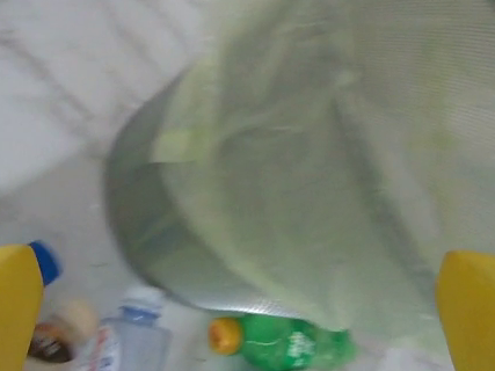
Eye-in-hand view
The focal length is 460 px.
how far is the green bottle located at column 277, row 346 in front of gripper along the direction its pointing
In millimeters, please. 188 millimeters.
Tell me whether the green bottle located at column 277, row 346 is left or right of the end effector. Right.
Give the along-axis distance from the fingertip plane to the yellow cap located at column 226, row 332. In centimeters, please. 18.1 centimeters.
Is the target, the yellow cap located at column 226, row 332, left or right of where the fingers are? Left.
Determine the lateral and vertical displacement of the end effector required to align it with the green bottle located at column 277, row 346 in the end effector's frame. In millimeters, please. Right by 35 millimeters; down by 293 millimeters.
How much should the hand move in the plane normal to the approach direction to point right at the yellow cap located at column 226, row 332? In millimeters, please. Left by 10 millimeters; down by 266 millimeters.
